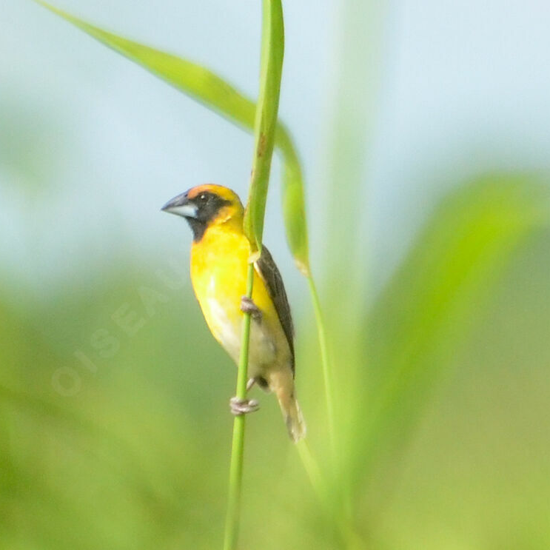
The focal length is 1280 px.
is the bird located at (x=229, y=297) thinner than 3 centimetres across
Answer yes or no.
no
